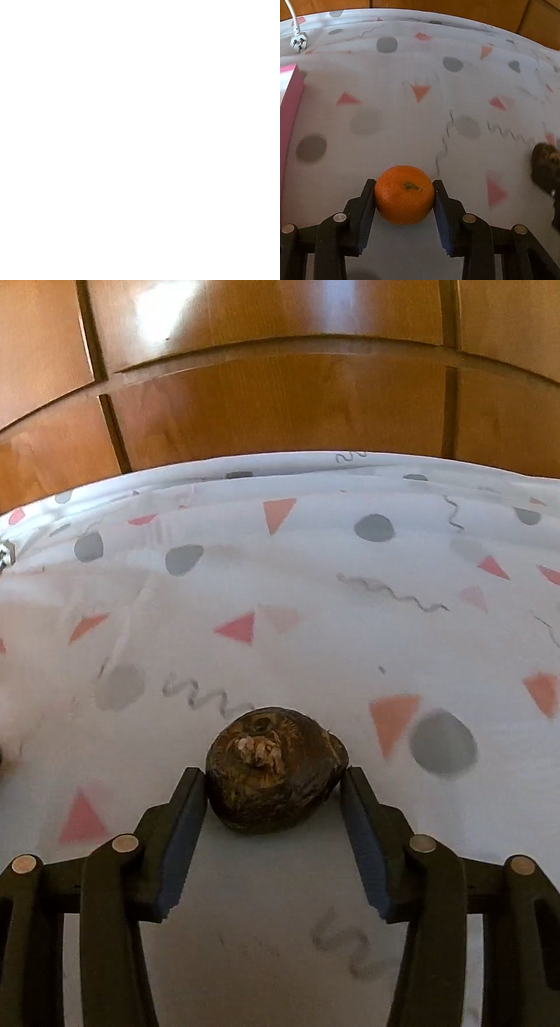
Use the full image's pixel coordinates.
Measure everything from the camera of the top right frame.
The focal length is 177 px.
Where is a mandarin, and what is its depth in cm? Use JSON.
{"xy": [403, 195], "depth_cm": 9.4}
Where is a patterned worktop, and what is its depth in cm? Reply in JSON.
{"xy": [393, 98], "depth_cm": 18.6}
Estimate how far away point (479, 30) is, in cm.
33.1
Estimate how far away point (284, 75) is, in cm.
16.1
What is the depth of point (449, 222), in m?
0.074
